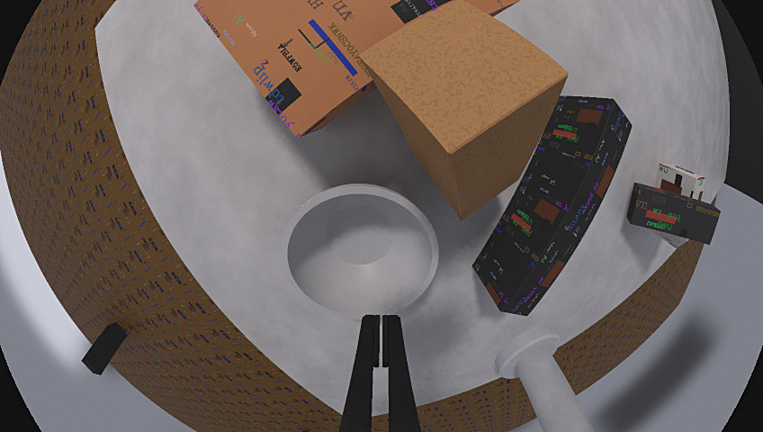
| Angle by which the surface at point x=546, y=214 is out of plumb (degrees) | 0° |
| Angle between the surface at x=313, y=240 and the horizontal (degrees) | 49° |
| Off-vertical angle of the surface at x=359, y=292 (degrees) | 30° |
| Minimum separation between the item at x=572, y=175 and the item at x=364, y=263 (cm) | 4.9 centimeters |
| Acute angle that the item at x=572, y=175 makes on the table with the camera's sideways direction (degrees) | 67° |
